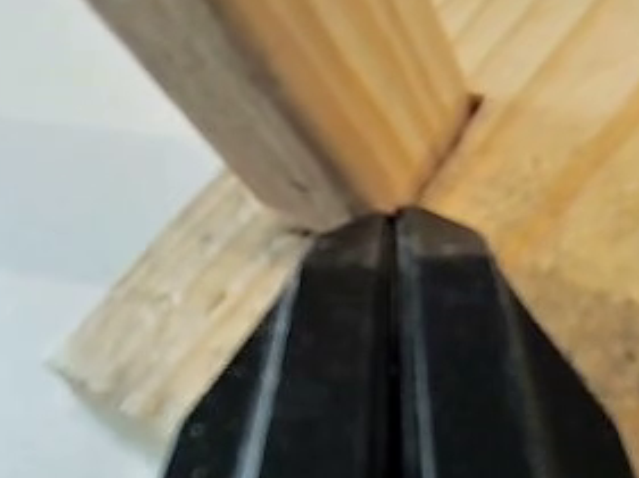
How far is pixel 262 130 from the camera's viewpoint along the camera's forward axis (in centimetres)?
9.4

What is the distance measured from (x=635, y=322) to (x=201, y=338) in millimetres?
61

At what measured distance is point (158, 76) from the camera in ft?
0.308

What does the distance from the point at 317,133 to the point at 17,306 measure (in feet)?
0.216

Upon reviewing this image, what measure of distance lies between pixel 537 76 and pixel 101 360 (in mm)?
87

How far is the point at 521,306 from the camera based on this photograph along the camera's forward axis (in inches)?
2.77

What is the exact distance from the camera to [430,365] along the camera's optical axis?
0.064m

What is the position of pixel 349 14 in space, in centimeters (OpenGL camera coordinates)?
(0.4, 3.1, -9.3)

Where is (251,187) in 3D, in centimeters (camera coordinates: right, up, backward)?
(-1.0, 0.8, -10.7)

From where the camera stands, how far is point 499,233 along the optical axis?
0.335 ft

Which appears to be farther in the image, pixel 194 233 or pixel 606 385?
pixel 194 233

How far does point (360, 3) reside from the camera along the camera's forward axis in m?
0.095

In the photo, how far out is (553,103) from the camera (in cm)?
11.5

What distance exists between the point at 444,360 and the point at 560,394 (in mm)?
11

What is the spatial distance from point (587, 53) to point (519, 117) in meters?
0.019

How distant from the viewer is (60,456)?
0.106 metres

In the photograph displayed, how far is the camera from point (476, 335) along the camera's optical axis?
6.6 centimetres

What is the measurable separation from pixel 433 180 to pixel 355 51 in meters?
0.027

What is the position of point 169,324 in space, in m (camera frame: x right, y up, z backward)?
(-0.023, -0.013, -0.108)
